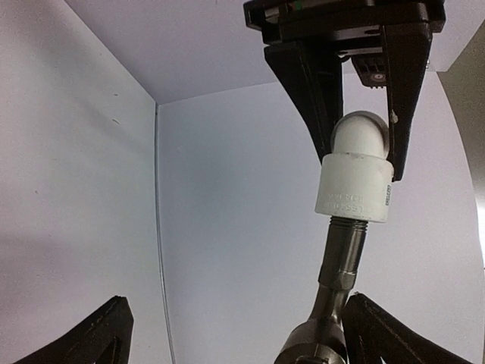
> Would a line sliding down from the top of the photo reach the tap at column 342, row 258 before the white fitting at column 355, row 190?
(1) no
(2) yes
1
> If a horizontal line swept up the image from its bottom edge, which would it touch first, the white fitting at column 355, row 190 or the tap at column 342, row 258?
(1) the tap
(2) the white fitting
1
